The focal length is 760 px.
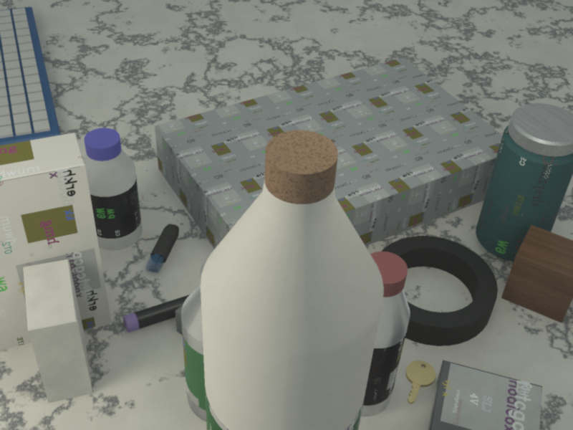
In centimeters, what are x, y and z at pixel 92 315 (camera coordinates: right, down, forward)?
(-16.0, 8.3, 62.6)

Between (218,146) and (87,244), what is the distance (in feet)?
0.663

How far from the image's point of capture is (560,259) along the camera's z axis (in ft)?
2.115

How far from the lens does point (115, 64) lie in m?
0.943

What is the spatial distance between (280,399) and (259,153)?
15.82 inches

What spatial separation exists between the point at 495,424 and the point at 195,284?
0.278 meters

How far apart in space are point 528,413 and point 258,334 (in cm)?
30.9

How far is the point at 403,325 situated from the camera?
20.61 inches

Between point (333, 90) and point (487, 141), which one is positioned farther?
point (333, 90)

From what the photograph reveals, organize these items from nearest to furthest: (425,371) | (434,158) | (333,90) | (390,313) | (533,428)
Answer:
1. (390,313)
2. (533,428)
3. (425,371)
4. (434,158)
5. (333,90)

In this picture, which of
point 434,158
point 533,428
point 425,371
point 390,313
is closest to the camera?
point 390,313

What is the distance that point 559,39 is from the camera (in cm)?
104.1

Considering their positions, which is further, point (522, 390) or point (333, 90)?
point (333, 90)

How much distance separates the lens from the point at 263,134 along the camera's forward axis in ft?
2.472

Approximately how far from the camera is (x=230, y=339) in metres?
0.343

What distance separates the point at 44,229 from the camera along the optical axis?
0.551 metres

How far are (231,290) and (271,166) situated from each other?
64 mm

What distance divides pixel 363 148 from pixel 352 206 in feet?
0.285

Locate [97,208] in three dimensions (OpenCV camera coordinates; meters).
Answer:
(-0.166, -0.006, 0.670)

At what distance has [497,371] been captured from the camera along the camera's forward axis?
0.621 metres

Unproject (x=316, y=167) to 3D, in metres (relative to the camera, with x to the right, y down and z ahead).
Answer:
(0.012, -0.019, 0.307)

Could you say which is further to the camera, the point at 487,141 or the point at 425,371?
the point at 487,141

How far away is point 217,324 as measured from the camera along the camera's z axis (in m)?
0.346
